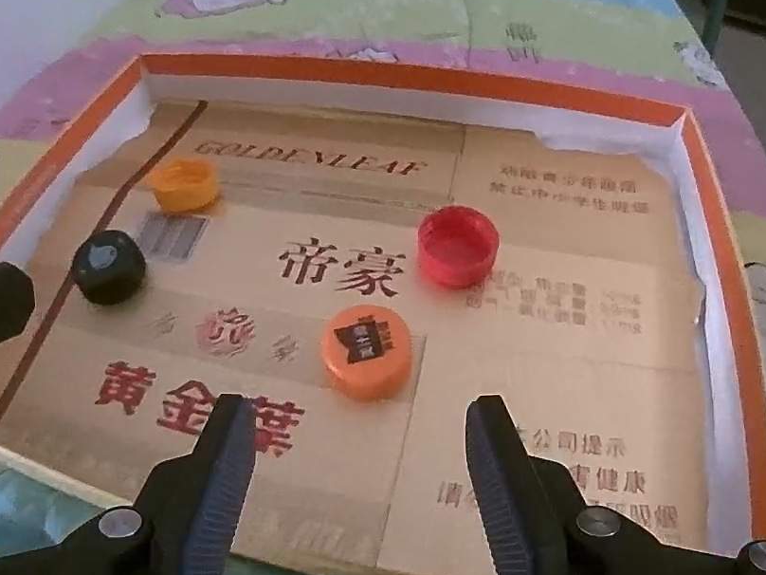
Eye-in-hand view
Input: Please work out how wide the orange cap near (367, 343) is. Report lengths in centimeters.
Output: 2.9 cm.
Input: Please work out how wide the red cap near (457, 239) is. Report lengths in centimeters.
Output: 3.0 cm.
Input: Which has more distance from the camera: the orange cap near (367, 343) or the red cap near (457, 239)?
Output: The red cap.
